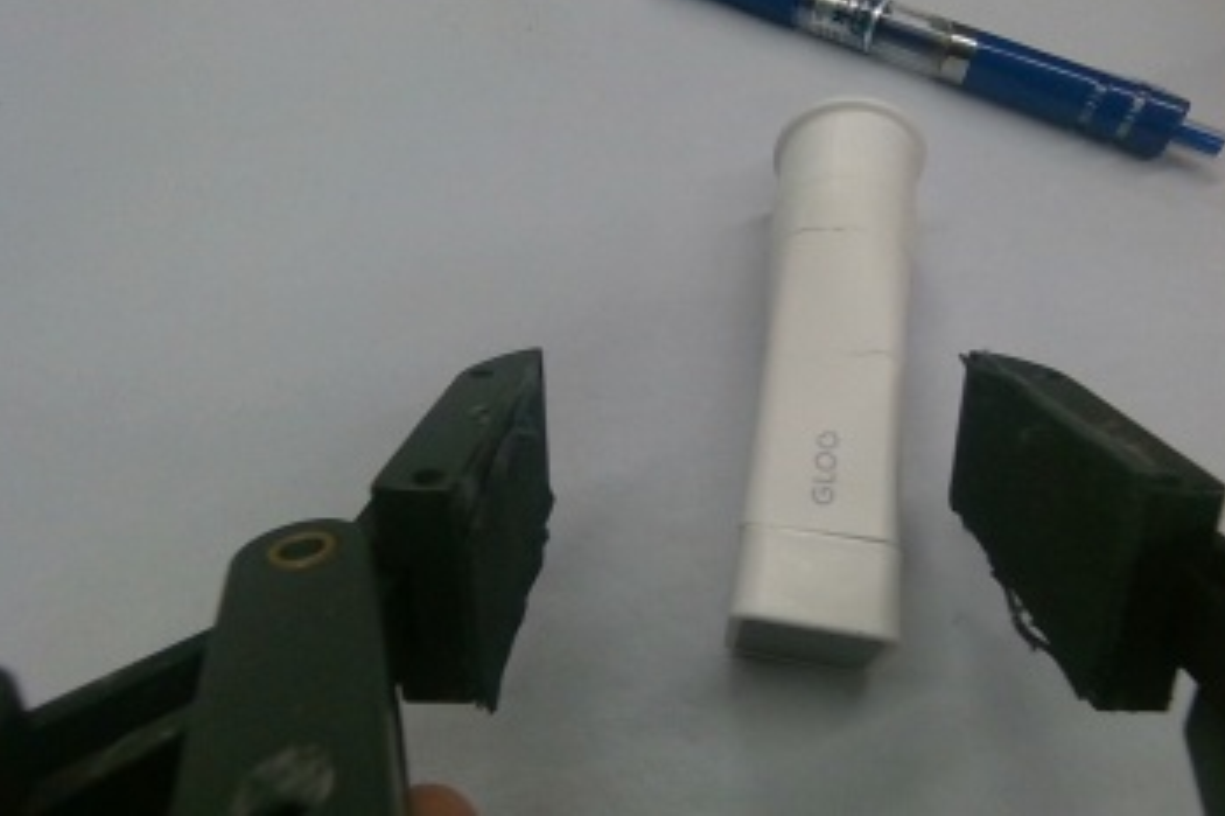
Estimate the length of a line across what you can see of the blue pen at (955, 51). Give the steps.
Physical size ≈ 1.2 cm
Endpoints: (946, 78), (965, 25)
Size in pixels = √((965 - 946)² + (78 - 25)²) = 56 px
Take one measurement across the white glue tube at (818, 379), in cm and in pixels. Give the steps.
Physical size ≈ 1.8 cm
Endpoints: (764, 374), (897, 387)
Size in pixels = √((897 - 764)² + (387 - 374)²) = 134 px
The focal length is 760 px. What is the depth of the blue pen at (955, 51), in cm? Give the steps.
Depth = focal length × physical size / size in pixels = 760 × 1.2 / 56 = 16.3 cm
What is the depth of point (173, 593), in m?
0.111
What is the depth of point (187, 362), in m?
0.134
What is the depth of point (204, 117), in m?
0.171
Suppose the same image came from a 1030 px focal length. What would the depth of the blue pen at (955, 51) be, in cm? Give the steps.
Depth = focal length × physical size / size in pixels = 1030 × 1.2 / 56 = 22.1 cm
